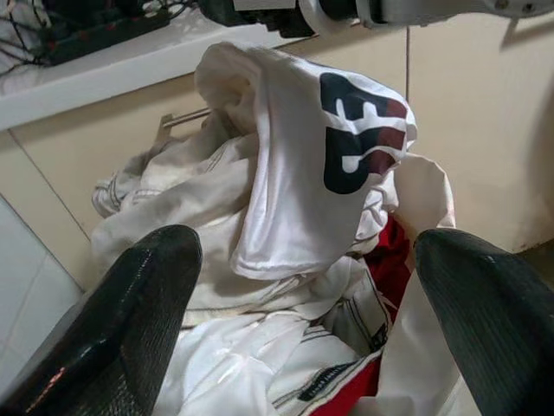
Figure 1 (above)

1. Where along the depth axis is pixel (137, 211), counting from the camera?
roughly 26.5cm
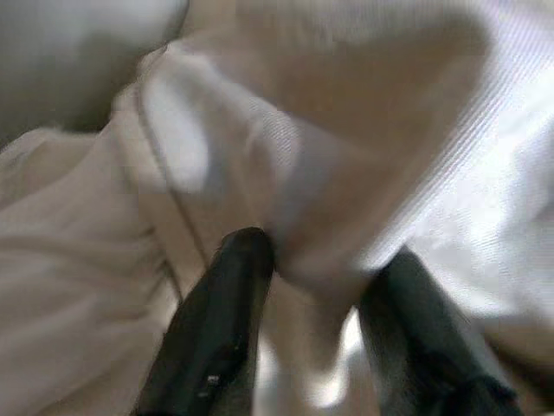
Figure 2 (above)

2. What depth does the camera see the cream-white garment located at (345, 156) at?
roughly 8.3cm
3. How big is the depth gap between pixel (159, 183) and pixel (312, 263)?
roughly 3.9cm
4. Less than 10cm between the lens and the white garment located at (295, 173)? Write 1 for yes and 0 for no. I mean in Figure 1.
0
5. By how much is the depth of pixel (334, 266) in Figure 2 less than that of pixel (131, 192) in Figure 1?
24.3cm
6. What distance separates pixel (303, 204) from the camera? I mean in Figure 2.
roughly 8.9cm
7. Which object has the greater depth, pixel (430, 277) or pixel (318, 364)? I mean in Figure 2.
pixel (318, 364)
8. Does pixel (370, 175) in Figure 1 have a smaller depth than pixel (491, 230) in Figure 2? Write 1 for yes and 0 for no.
0
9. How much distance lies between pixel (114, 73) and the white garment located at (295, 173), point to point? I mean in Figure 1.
roughly 27.7cm
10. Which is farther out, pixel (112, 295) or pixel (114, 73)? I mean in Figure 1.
pixel (114, 73)
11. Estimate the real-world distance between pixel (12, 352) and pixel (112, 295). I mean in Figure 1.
roughly 44.7cm
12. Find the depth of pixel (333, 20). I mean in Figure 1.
roughly 17.9cm
